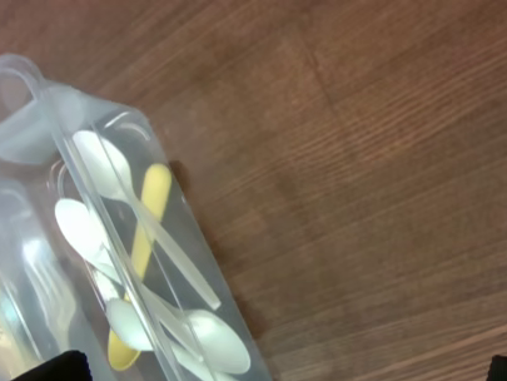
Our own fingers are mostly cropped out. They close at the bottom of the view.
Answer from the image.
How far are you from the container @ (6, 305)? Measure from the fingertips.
The gap is 37.7 cm.
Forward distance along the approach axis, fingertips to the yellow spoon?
Something like 16.6 cm.
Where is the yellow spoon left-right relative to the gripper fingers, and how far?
Around 12.6 cm left.
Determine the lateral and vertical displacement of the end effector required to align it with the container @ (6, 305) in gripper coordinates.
You'd move 25.9 cm left and 14.9 cm down.
